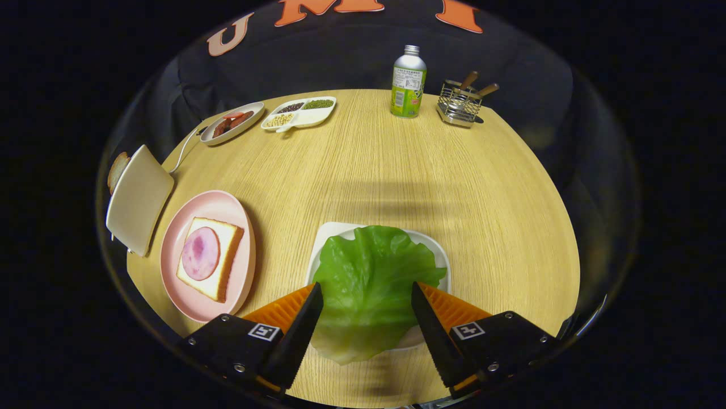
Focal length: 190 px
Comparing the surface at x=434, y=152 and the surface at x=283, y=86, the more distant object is the surface at x=283, y=86.
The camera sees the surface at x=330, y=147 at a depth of 28.4 centimetres.
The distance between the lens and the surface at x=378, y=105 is 35.6 centimetres.
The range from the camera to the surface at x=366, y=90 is 41.3 centimetres.
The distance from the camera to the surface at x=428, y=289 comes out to 12.6 centimetres.
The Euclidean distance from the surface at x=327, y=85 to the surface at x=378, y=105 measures 34.1 centimetres.
